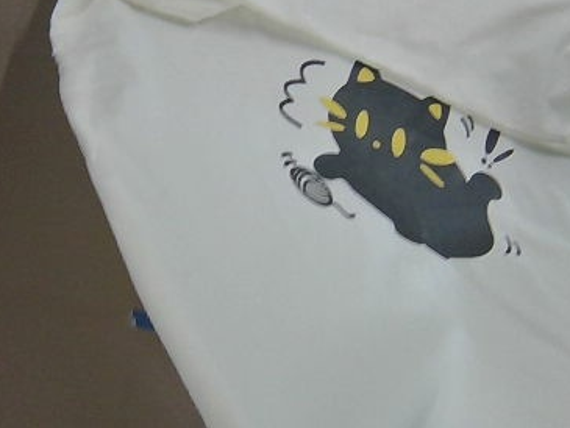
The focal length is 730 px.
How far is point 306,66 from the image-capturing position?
452mm

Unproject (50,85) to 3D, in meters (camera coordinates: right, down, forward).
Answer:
(-0.130, -0.072, 0.399)

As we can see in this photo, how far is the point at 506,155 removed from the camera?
52.0 cm

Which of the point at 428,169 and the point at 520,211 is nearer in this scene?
the point at 428,169

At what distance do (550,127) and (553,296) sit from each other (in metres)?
0.127

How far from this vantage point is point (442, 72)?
0.500 meters

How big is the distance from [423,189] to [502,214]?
6.9cm

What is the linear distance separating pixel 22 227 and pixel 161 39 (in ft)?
0.430

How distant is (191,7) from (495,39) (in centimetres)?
22.2

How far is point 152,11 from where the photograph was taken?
415mm

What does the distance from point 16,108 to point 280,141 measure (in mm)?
148

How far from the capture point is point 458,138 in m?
0.500

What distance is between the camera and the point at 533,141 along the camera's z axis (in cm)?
52.6

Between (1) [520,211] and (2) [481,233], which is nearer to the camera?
(2) [481,233]

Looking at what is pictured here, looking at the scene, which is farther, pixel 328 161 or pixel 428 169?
pixel 428 169

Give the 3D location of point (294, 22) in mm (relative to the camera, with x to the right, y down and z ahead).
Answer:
(5, -117, 448)

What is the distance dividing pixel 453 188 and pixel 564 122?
0.377 feet

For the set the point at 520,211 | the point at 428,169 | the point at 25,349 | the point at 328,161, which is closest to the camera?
the point at 25,349

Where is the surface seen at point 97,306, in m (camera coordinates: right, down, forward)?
(-0.108, 0.054, 0.412)

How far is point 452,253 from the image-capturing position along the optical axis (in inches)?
17.86

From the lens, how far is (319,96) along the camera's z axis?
0.450 metres

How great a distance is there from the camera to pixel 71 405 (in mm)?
407

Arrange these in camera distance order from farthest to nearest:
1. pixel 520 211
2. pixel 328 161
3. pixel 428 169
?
pixel 520 211 > pixel 428 169 > pixel 328 161
